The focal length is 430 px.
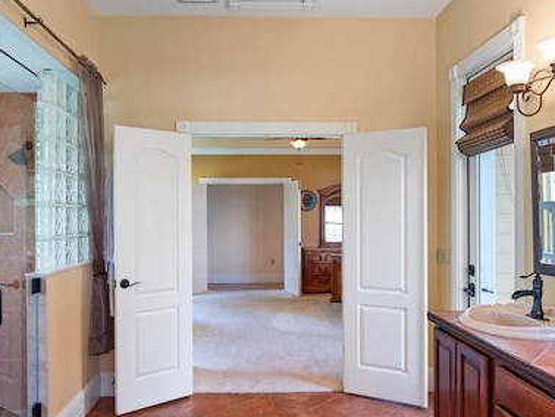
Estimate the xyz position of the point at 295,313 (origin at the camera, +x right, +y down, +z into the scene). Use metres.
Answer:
(0.28, 1.62, 6.72)

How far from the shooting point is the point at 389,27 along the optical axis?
3703 mm

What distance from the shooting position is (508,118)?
106 inches

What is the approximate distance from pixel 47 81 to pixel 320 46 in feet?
7.00

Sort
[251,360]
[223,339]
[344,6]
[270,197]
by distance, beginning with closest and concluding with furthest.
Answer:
[344,6]
[251,360]
[223,339]
[270,197]

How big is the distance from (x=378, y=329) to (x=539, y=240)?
1482mm

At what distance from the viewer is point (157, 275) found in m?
3.32

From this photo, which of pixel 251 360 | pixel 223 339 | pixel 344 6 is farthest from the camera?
pixel 223 339

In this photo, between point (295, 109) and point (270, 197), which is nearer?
point (295, 109)

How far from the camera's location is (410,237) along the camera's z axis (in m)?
3.36

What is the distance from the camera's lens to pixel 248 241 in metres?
9.90

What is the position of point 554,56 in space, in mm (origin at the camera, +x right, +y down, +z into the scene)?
(1266, -696, 2033)

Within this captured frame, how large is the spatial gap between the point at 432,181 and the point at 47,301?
303cm

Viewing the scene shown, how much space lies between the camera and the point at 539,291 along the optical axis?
2067mm

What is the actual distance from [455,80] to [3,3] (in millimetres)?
3017

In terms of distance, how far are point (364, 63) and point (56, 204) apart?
2658mm

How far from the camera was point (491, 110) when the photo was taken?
289 cm

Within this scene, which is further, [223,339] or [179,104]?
[223,339]

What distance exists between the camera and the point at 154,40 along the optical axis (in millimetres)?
3580

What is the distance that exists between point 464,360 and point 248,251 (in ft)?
26.3

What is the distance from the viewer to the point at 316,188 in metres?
8.96

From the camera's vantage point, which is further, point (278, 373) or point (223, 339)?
point (223, 339)

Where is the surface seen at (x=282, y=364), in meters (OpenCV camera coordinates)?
(0.05, 1.54, 4.28)
